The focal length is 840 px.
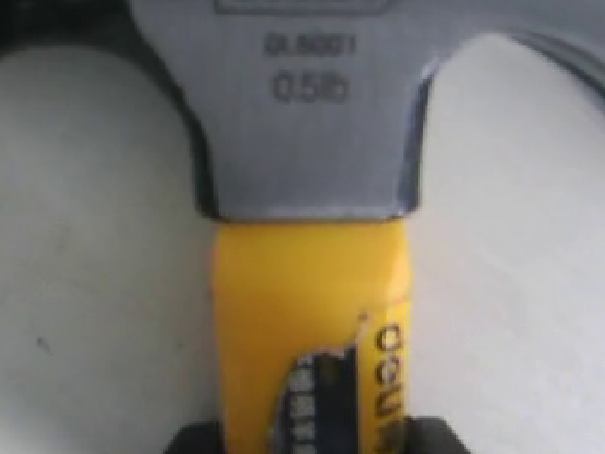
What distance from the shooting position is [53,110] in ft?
0.367

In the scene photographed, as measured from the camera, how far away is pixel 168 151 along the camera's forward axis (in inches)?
4.50

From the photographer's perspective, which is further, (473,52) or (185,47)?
(473,52)

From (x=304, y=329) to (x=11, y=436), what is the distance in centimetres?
5.6

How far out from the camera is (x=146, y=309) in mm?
120

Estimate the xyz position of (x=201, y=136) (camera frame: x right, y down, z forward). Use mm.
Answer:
(-11, -9, 88)

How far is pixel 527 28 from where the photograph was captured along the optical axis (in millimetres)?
88

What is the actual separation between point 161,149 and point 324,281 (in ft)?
0.115

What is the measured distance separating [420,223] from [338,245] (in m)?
0.031

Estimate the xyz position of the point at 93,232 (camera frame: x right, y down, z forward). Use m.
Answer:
(-0.029, 0.001, 0.116)

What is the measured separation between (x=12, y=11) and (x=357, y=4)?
34mm

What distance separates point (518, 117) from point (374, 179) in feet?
0.120

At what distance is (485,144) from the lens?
0.118 m

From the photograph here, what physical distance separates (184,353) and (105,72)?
41 millimetres

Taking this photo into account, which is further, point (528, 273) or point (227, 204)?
point (528, 273)

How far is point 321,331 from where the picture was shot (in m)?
0.093

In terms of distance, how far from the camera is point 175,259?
118 mm

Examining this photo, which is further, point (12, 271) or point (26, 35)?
point (12, 271)

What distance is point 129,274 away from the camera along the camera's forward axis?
118 millimetres

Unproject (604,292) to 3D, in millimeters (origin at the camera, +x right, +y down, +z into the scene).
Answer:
(45, 10, 125)

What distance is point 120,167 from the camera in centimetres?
11.4
